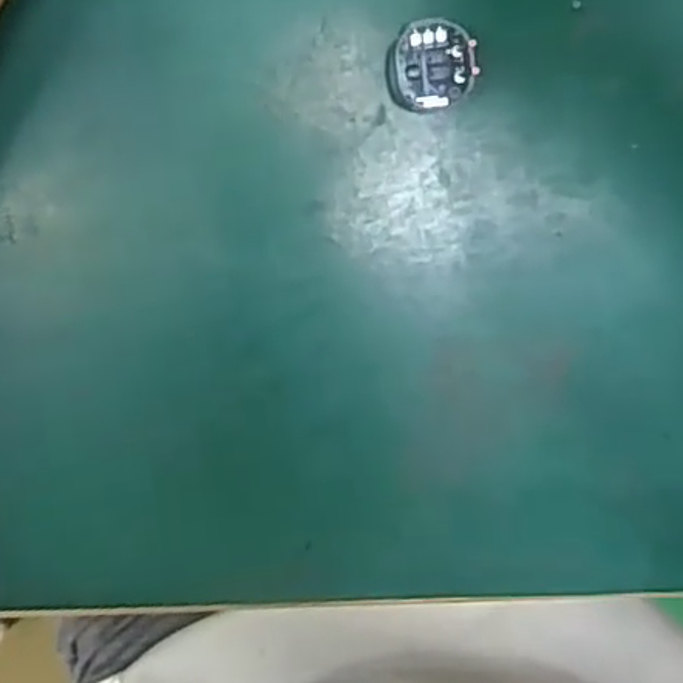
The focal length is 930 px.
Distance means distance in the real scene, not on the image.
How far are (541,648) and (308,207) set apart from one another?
0.751 feet

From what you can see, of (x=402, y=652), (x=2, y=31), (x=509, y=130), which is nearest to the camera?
(x=2, y=31)

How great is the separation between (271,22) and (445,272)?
10.1 cm

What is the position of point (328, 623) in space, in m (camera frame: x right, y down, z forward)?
(-0.007, 0.141, 0.479)

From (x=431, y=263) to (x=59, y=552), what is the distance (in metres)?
0.159

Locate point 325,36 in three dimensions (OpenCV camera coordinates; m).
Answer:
(-0.005, -0.100, 0.298)

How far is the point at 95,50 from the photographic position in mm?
282

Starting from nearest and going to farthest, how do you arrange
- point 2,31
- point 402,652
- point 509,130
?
point 2,31 → point 509,130 → point 402,652

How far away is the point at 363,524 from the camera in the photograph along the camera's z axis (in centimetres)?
32.7

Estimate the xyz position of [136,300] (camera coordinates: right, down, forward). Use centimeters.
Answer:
(-6.9, -1.4, 30.9)

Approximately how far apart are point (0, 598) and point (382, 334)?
15.6cm

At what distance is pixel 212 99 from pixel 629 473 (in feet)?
0.621

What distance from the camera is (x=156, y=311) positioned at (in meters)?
0.311

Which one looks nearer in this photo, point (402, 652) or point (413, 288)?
point (413, 288)

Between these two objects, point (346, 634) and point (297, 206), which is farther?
point (346, 634)

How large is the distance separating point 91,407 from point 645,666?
9.37 inches

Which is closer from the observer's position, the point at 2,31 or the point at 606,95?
the point at 2,31

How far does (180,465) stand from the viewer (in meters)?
0.318

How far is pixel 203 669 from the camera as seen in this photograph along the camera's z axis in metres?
0.472

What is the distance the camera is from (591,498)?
1.082ft

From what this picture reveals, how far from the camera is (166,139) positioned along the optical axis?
0.296 meters

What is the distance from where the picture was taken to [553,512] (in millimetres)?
331

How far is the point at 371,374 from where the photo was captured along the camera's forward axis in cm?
31.9
